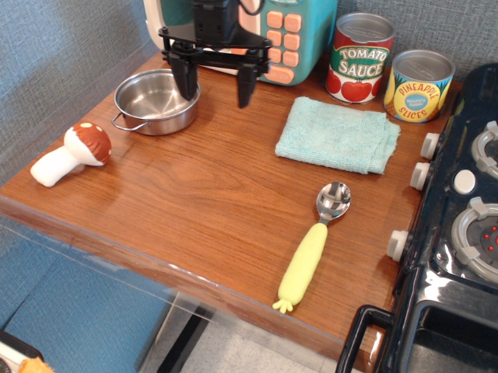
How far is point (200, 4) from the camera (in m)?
0.375
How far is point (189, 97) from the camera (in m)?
0.460
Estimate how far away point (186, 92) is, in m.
0.455
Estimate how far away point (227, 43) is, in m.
0.410
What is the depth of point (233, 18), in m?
0.416
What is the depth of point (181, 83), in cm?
44.7
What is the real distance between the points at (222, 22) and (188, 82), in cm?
7.8
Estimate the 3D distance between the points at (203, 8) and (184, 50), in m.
0.056
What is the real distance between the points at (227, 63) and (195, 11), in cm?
5.7
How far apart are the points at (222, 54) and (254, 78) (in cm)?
3.9
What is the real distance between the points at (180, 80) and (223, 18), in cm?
8.0
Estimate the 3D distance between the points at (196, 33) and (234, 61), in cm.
4.2
